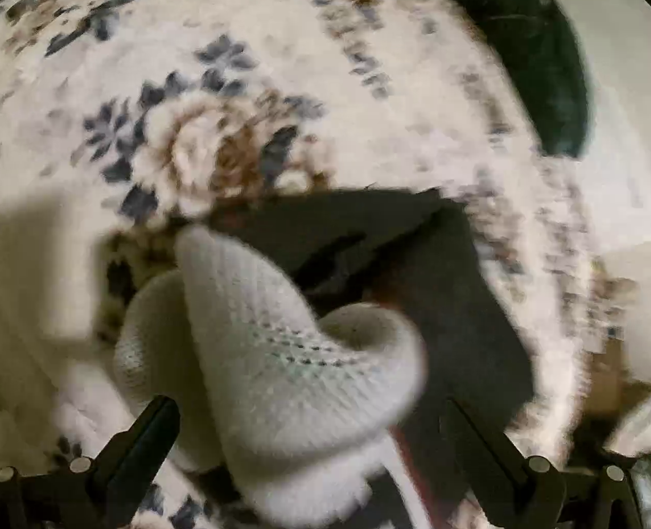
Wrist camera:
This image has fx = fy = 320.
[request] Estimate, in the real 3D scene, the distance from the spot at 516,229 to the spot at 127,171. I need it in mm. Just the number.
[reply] 547
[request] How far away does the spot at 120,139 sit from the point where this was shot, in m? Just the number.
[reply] 0.166
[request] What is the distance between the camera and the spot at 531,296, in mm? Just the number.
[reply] 470
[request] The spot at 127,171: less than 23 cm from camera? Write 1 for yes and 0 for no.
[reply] 1
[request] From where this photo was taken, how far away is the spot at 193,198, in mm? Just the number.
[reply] 191
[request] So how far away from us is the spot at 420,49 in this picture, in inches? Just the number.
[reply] 16.6
